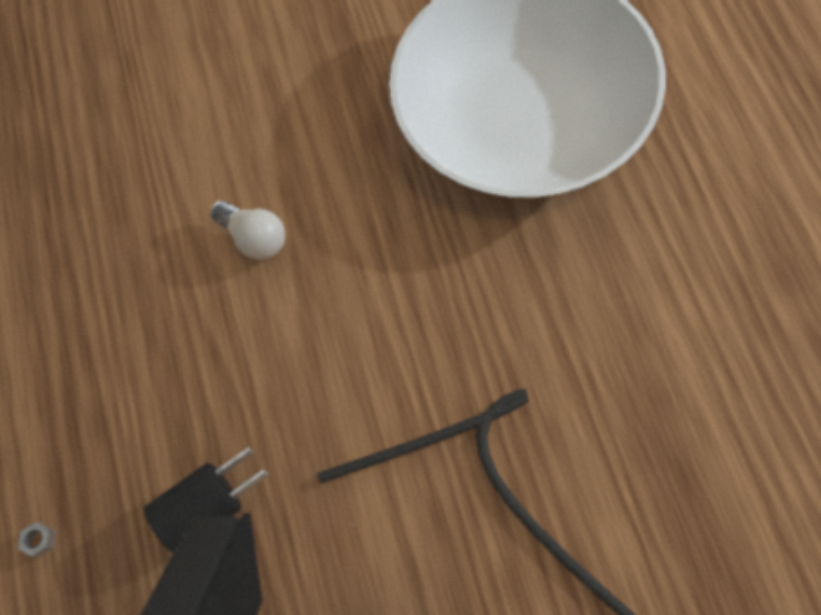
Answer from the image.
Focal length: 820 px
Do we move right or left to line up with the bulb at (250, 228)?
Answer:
left
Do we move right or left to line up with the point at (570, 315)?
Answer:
right
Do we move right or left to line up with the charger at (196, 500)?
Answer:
left
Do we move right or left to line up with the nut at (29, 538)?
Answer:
left
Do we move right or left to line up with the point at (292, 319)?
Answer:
left
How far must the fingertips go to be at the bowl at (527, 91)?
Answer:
roughly 364 millimeters
